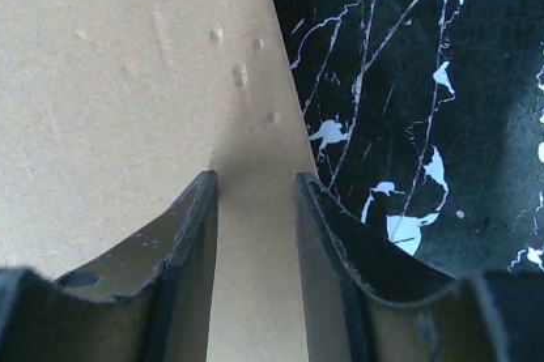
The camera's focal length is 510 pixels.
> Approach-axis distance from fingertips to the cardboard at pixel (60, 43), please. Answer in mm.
32 millimeters
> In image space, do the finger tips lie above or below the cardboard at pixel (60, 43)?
below
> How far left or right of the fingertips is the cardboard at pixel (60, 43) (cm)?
5.7 centimeters to the left
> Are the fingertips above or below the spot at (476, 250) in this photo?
above
